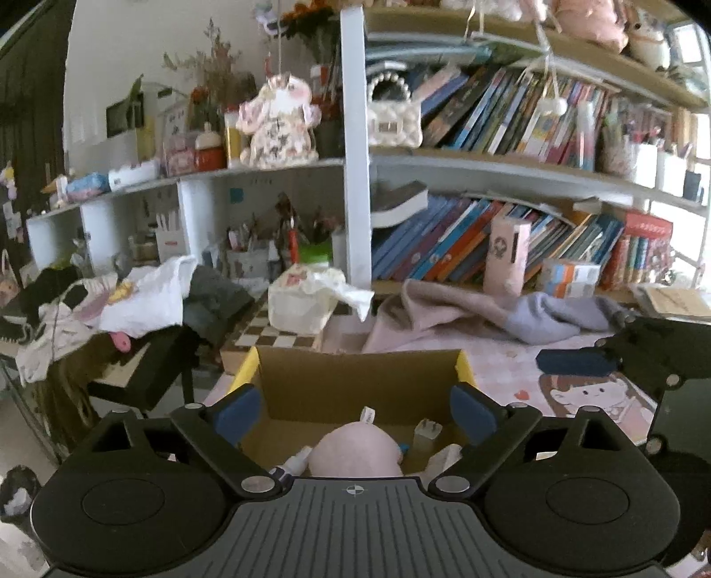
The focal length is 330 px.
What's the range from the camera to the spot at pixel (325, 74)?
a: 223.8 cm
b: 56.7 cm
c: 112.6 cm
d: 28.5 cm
b: 56.7 cm
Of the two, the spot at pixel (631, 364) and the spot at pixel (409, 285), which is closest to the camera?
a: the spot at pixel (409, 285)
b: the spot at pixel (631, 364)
b: the spot at pixel (631, 364)
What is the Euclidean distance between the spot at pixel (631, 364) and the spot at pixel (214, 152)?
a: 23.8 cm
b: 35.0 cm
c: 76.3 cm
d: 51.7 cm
c: 76.3 cm
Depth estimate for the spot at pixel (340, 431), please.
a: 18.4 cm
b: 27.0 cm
b: 27.0 cm
